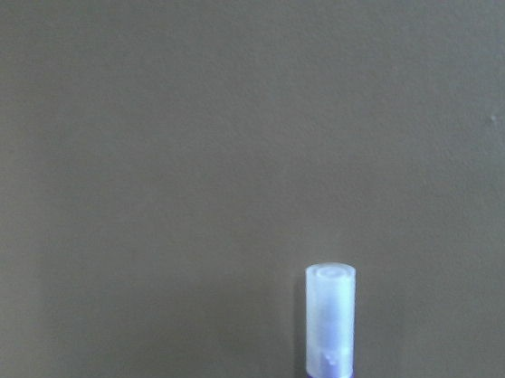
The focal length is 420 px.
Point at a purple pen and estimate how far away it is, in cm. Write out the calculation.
Pixel: (330, 282)
Edges: (307, 348), (352, 348)
Size in pixels = 352 − 307 = 45 px
Real size ≈ 1.5 cm
Depth = focal length × real size / size in pixels = 420 × 1.5 / 45 = 14.0 cm
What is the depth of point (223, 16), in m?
0.13
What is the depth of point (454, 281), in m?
0.15
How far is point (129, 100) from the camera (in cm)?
13.1
